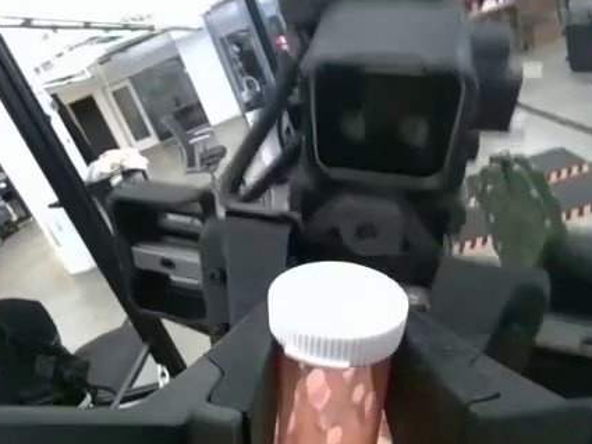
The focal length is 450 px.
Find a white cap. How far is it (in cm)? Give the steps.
Location: (339, 306)
Opposite edges: (269, 314), (406, 314)
Size in the image = 406 − 269 = 137 px
Actual size ≈ 2.5 cm
Depth = focal length × actual size ÷ size in the image = 450 × 2.5 ÷ 137 = 8.2 cm
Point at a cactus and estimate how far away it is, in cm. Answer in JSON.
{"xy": [516, 198], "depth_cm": 40.8}
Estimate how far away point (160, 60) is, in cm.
509.9
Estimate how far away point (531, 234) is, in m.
0.42
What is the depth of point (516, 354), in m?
0.12
